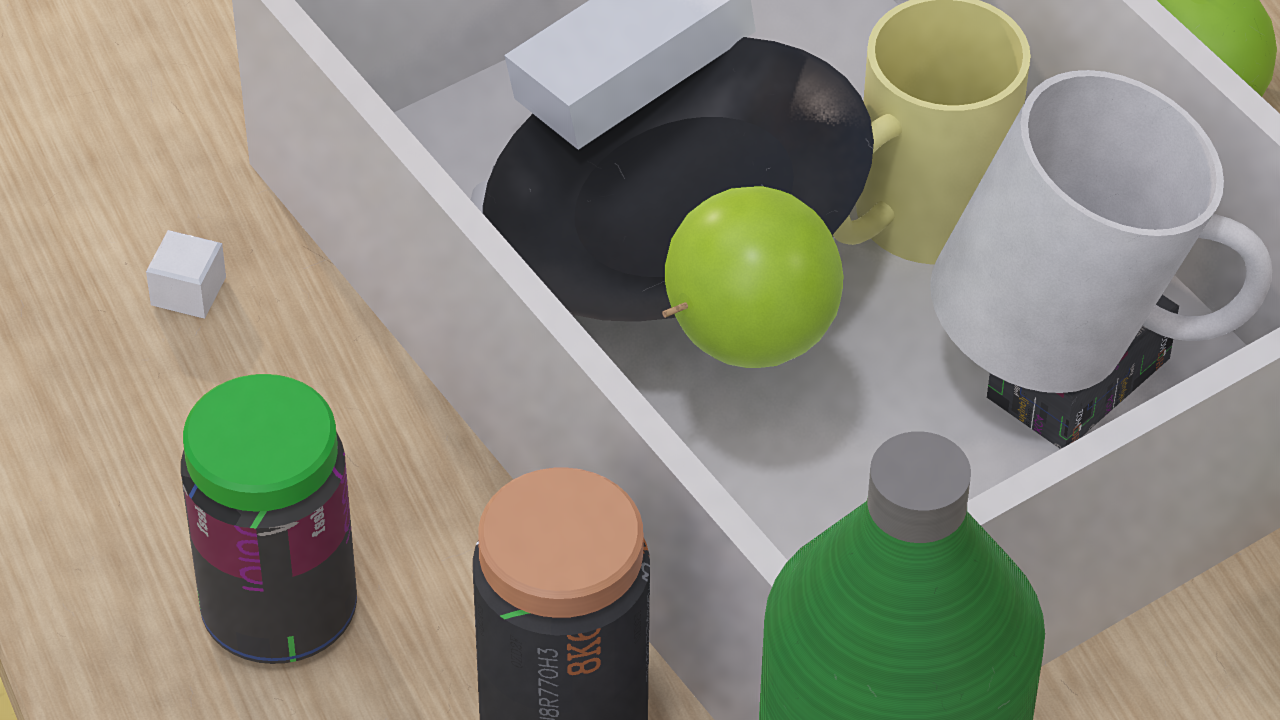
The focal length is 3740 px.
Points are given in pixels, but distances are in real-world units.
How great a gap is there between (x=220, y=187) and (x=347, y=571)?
245mm

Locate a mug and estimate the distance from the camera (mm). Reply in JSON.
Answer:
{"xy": [931, 138], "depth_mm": 1517}

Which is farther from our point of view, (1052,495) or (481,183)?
(481,183)

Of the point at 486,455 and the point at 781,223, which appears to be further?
the point at 486,455

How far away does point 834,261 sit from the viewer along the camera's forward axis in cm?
141.3

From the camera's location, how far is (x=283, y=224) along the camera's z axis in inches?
62.66

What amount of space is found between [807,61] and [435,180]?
0.619 ft

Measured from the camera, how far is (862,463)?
1.506 m

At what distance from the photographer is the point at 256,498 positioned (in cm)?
136.2

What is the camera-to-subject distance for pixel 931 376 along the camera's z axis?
5.039ft

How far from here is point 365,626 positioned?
4.779 ft

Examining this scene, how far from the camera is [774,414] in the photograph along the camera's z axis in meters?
1.522

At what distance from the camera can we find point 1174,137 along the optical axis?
145.8cm

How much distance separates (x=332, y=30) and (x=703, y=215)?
0.236 m

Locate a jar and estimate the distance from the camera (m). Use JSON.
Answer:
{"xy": [562, 600], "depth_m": 1.295}

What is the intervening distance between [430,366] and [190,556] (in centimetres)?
12.9

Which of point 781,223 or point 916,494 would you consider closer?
point 916,494

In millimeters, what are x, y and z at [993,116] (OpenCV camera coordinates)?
(143, -98, 1513)

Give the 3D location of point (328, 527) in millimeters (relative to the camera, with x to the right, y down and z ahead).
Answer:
(-116, 62, 1392)
